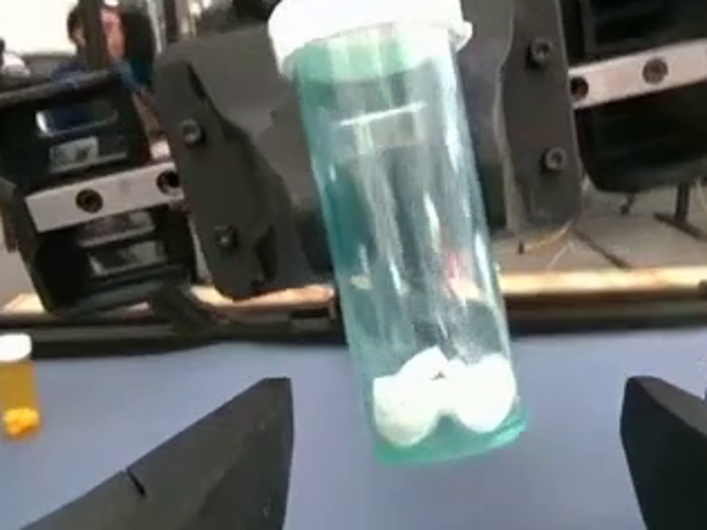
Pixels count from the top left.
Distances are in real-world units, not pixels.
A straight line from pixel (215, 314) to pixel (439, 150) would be 0.552 m long.
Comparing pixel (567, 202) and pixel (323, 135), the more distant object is pixel (567, 202).
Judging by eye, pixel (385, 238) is 0.090 m from the camera.
